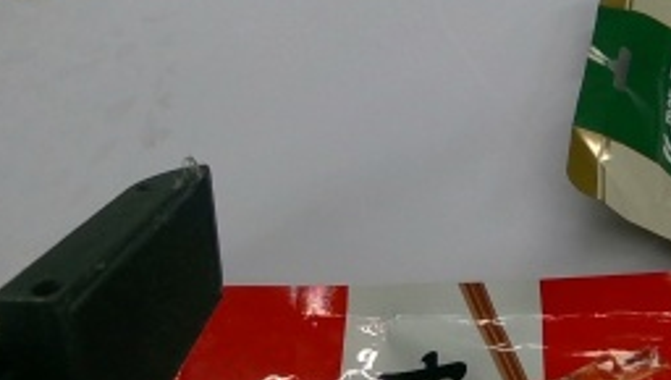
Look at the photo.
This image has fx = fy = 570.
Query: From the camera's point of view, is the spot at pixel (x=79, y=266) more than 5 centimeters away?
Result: Yes.
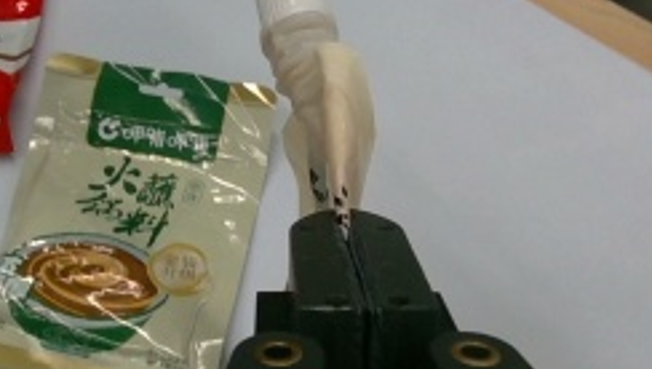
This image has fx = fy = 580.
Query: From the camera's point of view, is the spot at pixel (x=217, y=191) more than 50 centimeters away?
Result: No.
